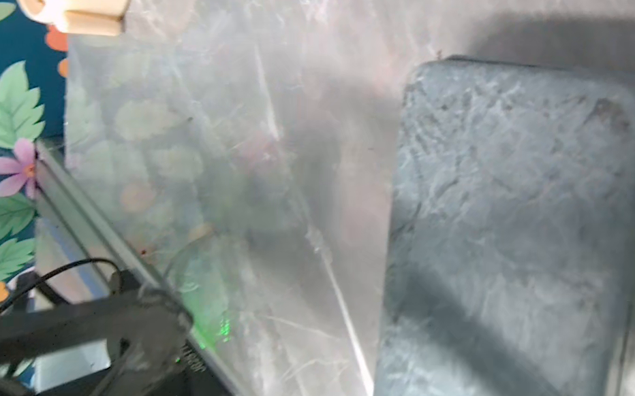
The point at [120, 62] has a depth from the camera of 351 millimetres.
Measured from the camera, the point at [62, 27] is 322 millimetres away.
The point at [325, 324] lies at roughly 211 millimetres from the camera.
